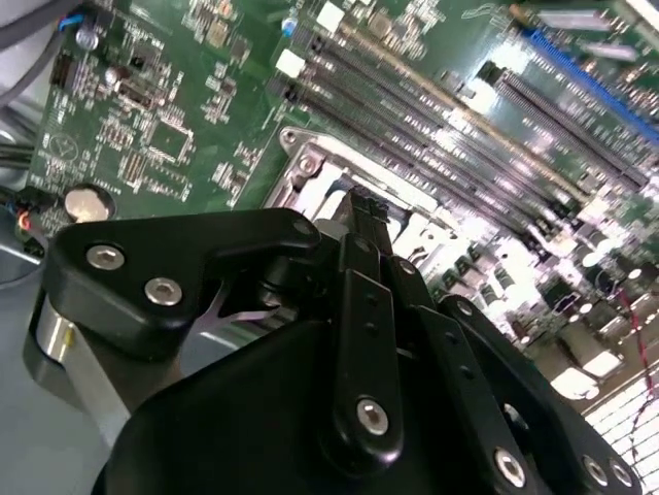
- Tell me how far into the scene the spot at pixel (646, 293) sits, measured from the camera.
[A] 10.9 cm
[B] 39.0 cm
[C] 20.6 cm
[D] 5.8 cm
- [C]
- Using depth, how far is the spot at pixel (120, 383) from the spot at pixel (420, 31)?
[A] 15.8 cm
[B] 39.3 cm
[C] 61.9 cm
[D] 24.9 cm
- [A]
- distance camera the spot at pixel (254, 158)
[A] 18.6 cm
[B] 31.6 cm
- [A]
- Work out how much farther the spot at pixel (355, 193) lies from the camera than the spot at pixel (120, 383) does.
[A] 0.9 cm
[B] 1.9 cm
[C] 9.1 cm
[D] 4.1 cm
- [C]
- How far is the spot at pixel (355, 193) from the spot at pixel (254, 158)?
[A] 3.0 cm
[B] 5.6 cm
[C] 1.6 cm
- [B]
- What is the distance between the camera and the spot at pixel (338, 34)?
[A] 7.2 cm
[B] 10.5 cm
[C] 15.5 cm
- [C]
- Depth to the spot at pixel (420, 31), please.
[A] 8.9 cm
[B] 28.4 cm
[C] 50.6 cm
[D] 15.9 cm
- [D]
- How far does the spot at pixel (632, 172) sit from the spot at pixel (646, 293)?
[A] 13.3 cm
[B] 6.9 cm
- [B]
